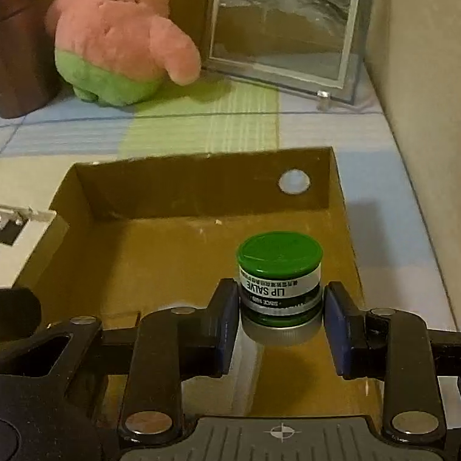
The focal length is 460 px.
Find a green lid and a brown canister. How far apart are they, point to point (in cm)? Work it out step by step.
Green lid: at (274, 254), depth: about 13.9 cm
Brown canister: at (10, 43), depth: about 50.0 cm
Difference across the image: about 40.6 cm
Depth difference = 50.0 - 13.9 = 36.1 cm
Distance = sqrt(difference across the image^2 + depth difference^2) = sqrt(40.6^2 + 36.1^2) = 54.3 cm
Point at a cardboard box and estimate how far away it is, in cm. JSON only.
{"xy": [155, 229], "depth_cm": 37.8}
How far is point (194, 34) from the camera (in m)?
0.593
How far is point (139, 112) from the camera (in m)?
0.533
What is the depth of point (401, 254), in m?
0.354
